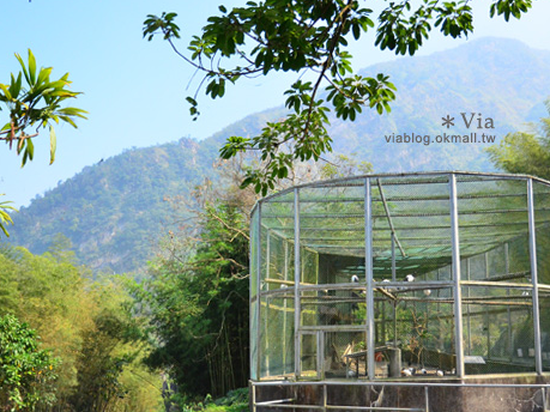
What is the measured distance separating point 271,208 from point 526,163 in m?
12.6

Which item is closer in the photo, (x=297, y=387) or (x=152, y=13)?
(x=152, y=13)

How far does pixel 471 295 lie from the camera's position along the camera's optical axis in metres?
9.61

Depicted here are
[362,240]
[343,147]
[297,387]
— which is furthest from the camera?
[343,147]

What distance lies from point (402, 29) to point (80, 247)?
7692 centimetres

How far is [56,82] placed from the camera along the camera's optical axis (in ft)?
13.9

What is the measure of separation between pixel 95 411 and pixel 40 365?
22.3 feet

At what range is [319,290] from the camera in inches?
386

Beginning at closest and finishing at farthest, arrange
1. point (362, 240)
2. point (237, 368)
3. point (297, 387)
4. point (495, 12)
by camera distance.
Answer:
point (495, 12) → point (297, 387) → point (362, 240) → point (237, 368)

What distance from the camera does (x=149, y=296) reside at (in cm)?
2029

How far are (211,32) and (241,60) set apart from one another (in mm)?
456

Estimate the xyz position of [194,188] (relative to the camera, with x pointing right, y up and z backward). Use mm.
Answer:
(-2206, 474, -18312)

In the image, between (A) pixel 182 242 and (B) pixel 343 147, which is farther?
(B) pixel 343 147

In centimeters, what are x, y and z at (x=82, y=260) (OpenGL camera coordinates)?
(-2196, -621, -7529)

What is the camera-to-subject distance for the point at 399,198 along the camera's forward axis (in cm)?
944

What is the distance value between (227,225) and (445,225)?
7.80 metres

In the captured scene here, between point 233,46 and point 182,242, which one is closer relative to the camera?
point 233,46

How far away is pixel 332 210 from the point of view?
9926mm

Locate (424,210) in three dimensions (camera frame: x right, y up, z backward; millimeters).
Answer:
(2198, -65, -9852)

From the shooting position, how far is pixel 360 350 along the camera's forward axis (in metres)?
9.19

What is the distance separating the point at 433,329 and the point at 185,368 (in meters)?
11.2

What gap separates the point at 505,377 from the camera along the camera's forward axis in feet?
26.7

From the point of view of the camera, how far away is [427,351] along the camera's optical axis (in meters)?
9.46
